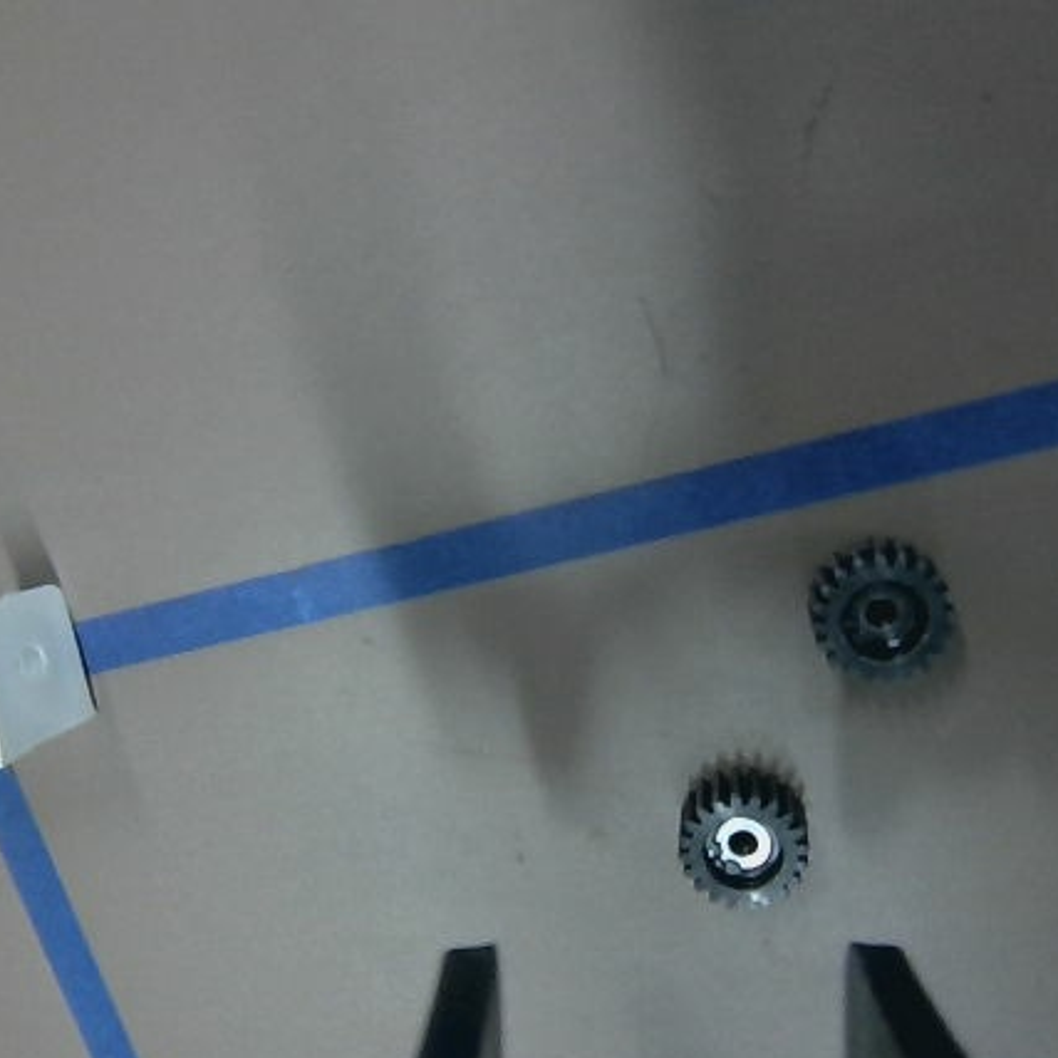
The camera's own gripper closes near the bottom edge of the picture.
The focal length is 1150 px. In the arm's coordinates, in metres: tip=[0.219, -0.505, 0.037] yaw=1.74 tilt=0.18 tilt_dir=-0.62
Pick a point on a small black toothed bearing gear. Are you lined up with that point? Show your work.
Small black toothed bearing gear: at (742, 816)
Going straight down, the gripper lands at: (684, 873)
Error right in the image ≈ 0.010 m
Error up in the image ≈ 0.011 m
Image right, in the arm's axes = (cos(yaw), sin(yaw)) = (cos(1.74), sin(1.74)) = (-0.168, 0.986)
Image up, in the arm's axes = (-sin(yaw), cos(yaw)) = (-0.986, -0.168)
Move = error right * image right + error up * image up = 0.010 * (-0.168, 0.986) + 0.011 * (-0.986, -0.168) = (-0.013, 0.008) m
Target = tip + move = (0.219, -0.505) + (-0.013, 0.008) = (0.206, -0.497) m
Distance to move = sqrt((-0.013)^2 + 0.008^2) = 0.015 m
Lined up (within 0.02 m)? 0.015 < 0.02, so yes
